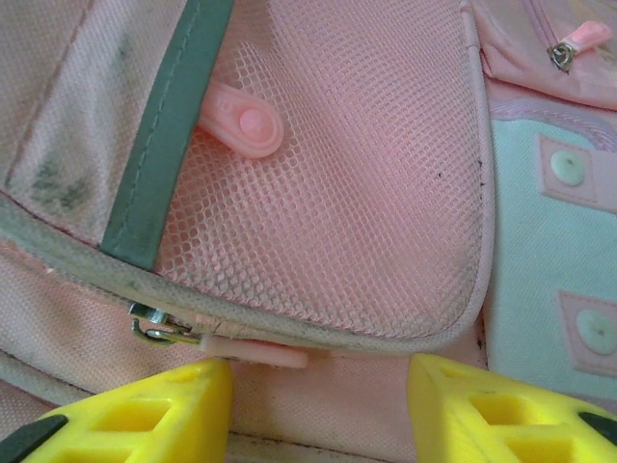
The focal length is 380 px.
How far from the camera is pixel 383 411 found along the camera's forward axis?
10.4 centimetres

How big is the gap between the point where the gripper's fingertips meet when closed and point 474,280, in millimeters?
49

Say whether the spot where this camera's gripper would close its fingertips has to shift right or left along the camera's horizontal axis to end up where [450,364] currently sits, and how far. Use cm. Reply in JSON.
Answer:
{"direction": "right", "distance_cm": 2.9}

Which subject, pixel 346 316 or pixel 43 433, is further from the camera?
pixel 346 316

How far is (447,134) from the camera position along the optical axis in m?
0.12

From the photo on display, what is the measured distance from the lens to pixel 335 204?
96 millimetres

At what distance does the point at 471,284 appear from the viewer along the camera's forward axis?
0.10 meters

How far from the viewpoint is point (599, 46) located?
0.17 metres

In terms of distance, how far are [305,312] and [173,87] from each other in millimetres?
54

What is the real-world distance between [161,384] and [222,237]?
32mm

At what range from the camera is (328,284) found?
8.6cm

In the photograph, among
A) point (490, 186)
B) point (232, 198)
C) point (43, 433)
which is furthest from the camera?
point (490, 186)

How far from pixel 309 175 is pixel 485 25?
111 millimetres

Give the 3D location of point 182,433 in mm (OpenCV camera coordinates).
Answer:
(-21, 33, 63)

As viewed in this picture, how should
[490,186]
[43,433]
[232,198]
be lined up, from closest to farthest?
[43,433], [232,198], [490,186]

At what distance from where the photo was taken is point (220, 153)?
0.268 ft

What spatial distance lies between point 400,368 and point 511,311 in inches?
1.45

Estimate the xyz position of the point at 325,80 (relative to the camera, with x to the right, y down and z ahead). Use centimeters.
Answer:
(0.5, -4.6, 11.3)

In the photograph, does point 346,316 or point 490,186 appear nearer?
point 346,316

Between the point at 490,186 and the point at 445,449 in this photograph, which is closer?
the point at 445,449

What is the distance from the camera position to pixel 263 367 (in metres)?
0.10

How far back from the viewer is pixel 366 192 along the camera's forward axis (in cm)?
10.2

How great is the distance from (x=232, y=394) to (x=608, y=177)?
146mm

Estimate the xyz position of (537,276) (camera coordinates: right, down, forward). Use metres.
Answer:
(0.072, 0.013, 0.118)

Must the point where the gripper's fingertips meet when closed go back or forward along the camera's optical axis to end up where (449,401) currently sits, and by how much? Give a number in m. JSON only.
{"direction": "back", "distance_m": 0.026}

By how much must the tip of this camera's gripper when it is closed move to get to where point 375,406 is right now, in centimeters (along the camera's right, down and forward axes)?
(1.6, 1.2, 1.1)

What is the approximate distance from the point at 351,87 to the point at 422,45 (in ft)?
0.11
